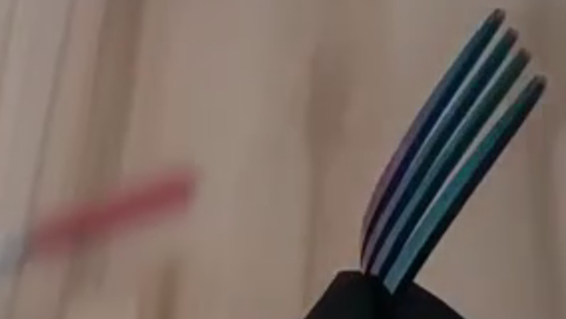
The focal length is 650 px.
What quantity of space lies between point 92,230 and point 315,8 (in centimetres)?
19.1

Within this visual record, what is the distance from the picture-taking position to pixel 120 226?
14.77 inches

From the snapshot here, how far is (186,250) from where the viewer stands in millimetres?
369

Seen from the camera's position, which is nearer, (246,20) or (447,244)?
(447,244)

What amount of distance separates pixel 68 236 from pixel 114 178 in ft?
0.139

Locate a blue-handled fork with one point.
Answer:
(449, 142)

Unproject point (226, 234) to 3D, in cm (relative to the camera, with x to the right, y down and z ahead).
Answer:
(-3.2, 4.3, 36.9)

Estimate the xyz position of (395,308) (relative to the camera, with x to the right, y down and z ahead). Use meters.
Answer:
(0.016, 0.021, 0.089)

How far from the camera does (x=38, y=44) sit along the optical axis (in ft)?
1.411

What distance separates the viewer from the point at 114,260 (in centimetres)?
37.3

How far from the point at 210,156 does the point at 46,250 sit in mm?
108

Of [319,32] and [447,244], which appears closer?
[447,244]

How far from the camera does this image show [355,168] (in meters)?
0.373

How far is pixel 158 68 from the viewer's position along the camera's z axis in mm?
412

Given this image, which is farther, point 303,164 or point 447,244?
point 303,164

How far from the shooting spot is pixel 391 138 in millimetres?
376

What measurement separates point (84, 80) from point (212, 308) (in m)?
0.167

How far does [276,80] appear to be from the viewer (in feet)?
1.309
